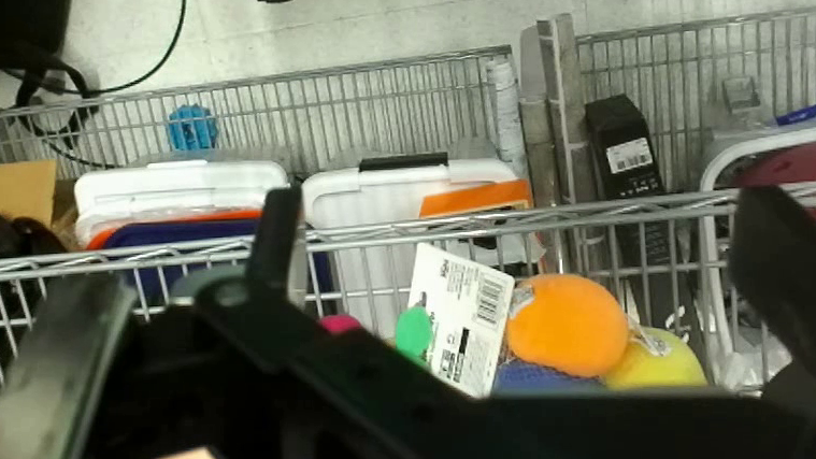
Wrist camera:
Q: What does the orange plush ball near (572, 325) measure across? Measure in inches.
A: 3.1
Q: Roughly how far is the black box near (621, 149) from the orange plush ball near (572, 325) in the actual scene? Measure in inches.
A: 21.7
